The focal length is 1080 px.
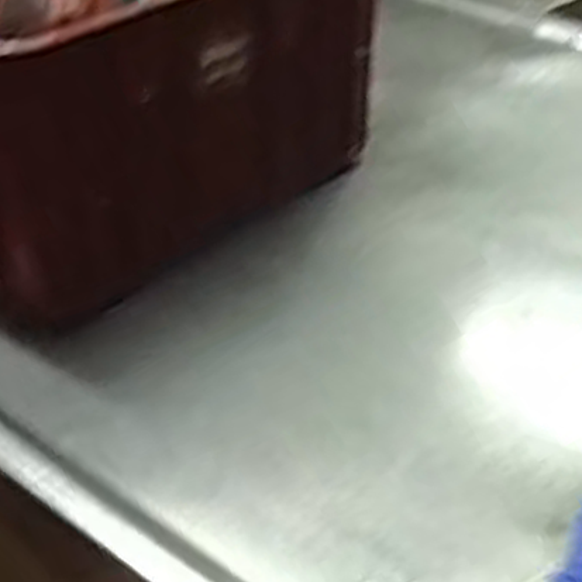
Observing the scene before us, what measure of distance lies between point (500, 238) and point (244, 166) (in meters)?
0.275

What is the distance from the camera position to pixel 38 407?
2.904 ft

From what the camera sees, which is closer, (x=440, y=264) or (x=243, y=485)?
(x=243, y=485)

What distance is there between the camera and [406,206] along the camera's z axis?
1152 mm

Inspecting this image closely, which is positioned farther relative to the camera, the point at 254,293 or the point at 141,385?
the point at 254,293

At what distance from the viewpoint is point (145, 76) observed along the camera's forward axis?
94.6cm

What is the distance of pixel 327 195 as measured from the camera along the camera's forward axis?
1198 mm

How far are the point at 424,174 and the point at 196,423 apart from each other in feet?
1.583

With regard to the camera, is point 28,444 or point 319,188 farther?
point 319,188

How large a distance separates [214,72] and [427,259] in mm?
276

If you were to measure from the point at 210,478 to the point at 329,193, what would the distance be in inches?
18.61

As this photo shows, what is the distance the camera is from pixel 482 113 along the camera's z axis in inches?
54.59

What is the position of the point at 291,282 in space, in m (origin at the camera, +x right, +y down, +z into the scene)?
(0.000, -0.008, 1.040)

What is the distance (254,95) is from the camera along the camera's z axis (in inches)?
42.49

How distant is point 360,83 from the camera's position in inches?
47.14

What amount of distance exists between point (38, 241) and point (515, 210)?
1.626ft

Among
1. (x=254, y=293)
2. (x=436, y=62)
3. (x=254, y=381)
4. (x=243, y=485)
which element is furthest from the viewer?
(x=436, y=62)

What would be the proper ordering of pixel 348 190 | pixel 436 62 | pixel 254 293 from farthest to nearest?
pixel 436 62
pixel 348 190
pixel 254 293

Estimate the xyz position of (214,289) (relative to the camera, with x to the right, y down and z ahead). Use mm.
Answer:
(-72, -1, 1023)

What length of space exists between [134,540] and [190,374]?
19.5 centimetres

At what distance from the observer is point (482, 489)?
0.783 metres

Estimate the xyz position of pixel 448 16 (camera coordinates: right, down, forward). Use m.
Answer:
(0.247, -0.429, 1.710)

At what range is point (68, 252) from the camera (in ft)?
3.658
